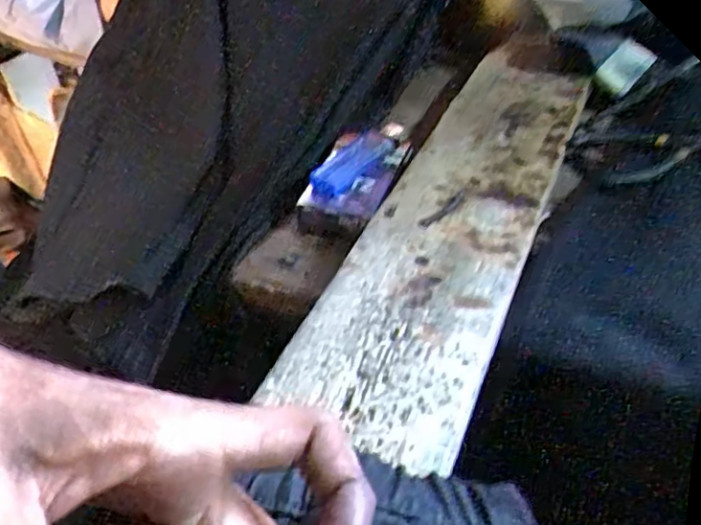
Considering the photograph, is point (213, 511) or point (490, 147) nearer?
point (213, 511)

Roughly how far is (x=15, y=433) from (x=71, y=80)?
5.076 ft

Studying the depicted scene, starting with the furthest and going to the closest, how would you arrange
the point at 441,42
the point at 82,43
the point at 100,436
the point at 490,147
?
the point at 82,43 > the point at 441,42 > the point at 490,147 > the point at 100,436

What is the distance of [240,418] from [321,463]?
1.07 inches

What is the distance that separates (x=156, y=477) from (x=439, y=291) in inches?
7.58

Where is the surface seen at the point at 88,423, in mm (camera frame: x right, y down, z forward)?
(-70, 43, 167)

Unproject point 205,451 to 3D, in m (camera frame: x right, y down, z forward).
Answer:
(-0.040, 0.052, 0.173)

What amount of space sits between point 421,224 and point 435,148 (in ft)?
0.310

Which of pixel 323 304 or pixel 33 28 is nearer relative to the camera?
pixel 323 304

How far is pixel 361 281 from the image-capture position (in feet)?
1.100

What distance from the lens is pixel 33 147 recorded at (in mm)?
1593

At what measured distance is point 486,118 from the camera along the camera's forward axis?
0.461 m

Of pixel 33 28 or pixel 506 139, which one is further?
pixel 33 28

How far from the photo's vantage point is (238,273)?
38.8 cm

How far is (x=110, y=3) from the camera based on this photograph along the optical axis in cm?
117.6

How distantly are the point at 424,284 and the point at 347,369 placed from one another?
0.226ft

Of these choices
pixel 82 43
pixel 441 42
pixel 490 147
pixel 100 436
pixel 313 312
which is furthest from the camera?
pixel 82 43

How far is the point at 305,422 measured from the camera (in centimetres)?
18.7

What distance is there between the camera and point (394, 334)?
30.9 centimetres

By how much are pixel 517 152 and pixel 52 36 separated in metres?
1.186

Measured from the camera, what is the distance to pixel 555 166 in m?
0.417

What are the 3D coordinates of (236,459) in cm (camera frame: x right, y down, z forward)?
(-3.3, 5.6, 18.0)

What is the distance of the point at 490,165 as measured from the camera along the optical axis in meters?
0.415
